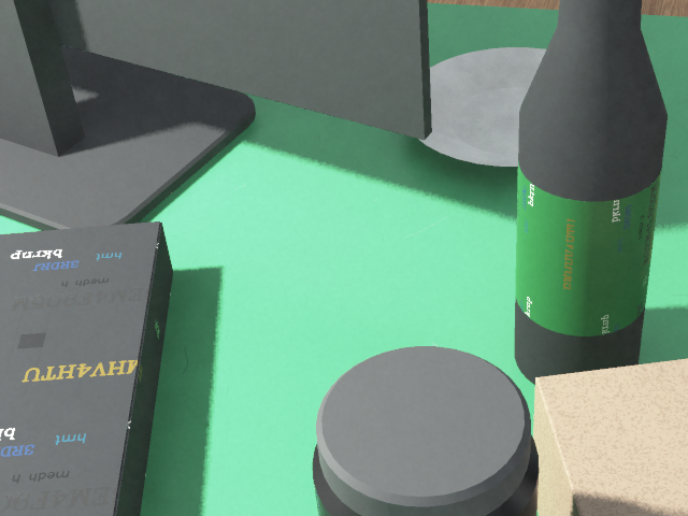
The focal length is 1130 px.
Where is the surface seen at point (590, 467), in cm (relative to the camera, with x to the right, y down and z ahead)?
(9.0, 7.6, 41.0)

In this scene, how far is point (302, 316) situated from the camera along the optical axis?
1.938ft

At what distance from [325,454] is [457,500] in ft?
0.14

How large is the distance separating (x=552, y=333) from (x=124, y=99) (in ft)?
1.23

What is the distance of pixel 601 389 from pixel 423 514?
0.14 m

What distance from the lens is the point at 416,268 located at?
2.013ft

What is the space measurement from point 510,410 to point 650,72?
17.3 centimetres

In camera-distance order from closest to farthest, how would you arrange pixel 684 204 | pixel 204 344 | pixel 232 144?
pixel 204 344
pixel 684 204
pixel 232 144

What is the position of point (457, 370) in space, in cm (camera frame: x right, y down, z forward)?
(3.6, 3.5, 35.6)

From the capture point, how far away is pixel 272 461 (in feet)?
1.69

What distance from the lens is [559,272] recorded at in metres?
0.49

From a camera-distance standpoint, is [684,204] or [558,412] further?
[684,204]

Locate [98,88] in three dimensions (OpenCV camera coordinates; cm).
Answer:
(-16.8, -11.6, 77.3)

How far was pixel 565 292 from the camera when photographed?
492 mm

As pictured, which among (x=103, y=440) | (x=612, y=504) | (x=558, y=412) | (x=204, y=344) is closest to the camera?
(x=612, y=504)

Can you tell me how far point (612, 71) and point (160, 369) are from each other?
0.885 ft

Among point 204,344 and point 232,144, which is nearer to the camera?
point 204,344

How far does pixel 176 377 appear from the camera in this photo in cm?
56.3

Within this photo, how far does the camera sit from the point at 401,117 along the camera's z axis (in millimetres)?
573

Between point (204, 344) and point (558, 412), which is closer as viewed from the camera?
point (558, 412)

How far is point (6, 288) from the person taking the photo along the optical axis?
57.1 centimetres

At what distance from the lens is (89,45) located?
67.2 cm

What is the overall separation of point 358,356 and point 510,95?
25.2 cm
